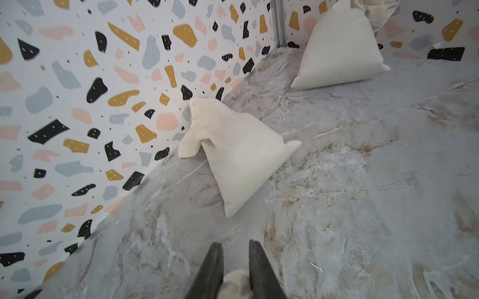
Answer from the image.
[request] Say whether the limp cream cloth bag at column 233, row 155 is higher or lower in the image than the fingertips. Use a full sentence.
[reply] In the image, the limp cream cloth bag at column 233, row 155 appears higher than the fingertips.
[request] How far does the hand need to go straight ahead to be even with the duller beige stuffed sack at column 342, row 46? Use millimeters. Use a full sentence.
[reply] Measured along the approach axis, the fingertips are short of the duller beige stuffed sack at column 342, row 46 by 356 millimeters.
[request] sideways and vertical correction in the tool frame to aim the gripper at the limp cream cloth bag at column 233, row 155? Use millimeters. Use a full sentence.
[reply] The sideways and vertical offset from the gripper's axis to the limp cream cloth bag at column 233, row 155 is 6 millimeters to the left and 41 millimeters down.
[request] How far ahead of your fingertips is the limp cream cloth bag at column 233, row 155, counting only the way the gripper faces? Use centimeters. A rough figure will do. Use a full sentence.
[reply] For the fingertips to be even with the limp cream cloth bag at column 233, row 155, the arm must advance 19 centimeters.
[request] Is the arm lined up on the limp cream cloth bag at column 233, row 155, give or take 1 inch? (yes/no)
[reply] no
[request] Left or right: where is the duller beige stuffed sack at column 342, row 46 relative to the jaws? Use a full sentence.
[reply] With the gripper as reference, the duller beige stuffed sack at column 342, row 46 sits to the right.
